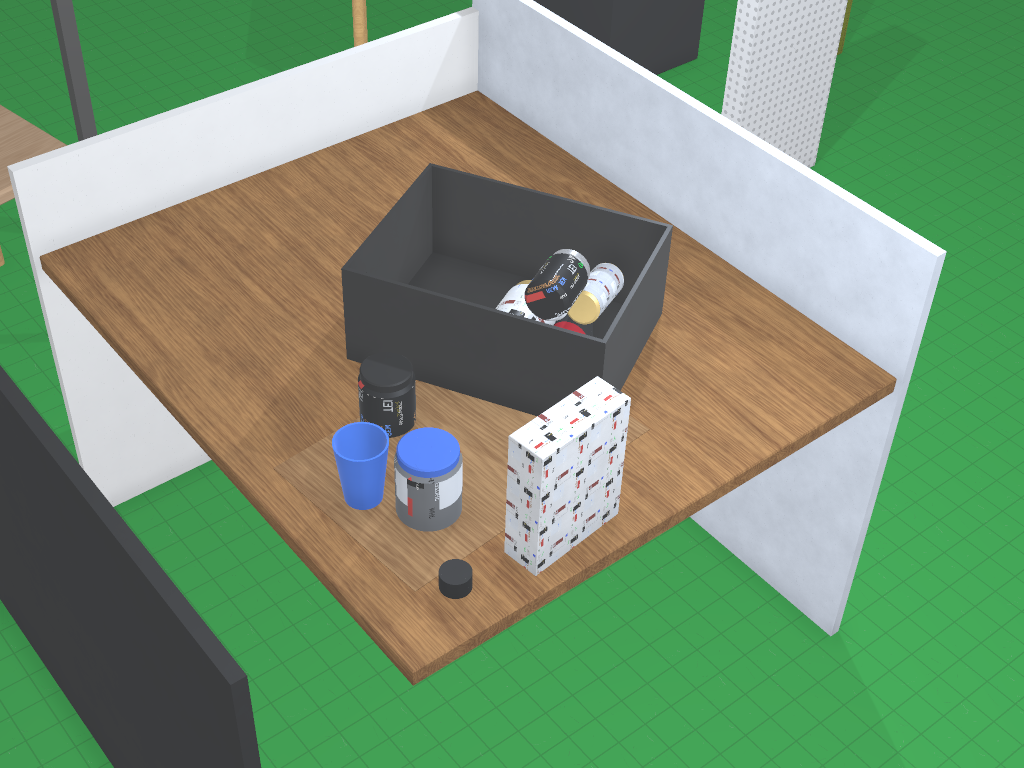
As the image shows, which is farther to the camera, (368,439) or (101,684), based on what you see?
(101,684)

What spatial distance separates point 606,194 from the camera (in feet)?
8.232

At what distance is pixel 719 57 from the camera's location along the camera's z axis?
13.493ft

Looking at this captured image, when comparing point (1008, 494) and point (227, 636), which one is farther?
point (1008, 494)

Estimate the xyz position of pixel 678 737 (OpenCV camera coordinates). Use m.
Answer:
(0.277, 0.589, 2.398)

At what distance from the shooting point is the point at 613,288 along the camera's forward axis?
2156 millimetres

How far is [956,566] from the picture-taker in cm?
269.8

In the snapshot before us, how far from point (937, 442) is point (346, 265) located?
145.2 cm

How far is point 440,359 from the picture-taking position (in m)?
2.085

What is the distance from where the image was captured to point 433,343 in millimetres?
2071

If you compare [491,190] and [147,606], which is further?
[491,190]

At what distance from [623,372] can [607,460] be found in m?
0.296

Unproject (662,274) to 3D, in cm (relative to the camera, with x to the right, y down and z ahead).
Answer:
(22.8, -16.6, 218.1)

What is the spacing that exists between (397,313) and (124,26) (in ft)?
8.116

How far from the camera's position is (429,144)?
2612 millimetres

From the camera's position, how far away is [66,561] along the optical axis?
1.938 meters

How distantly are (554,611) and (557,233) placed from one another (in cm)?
73.3
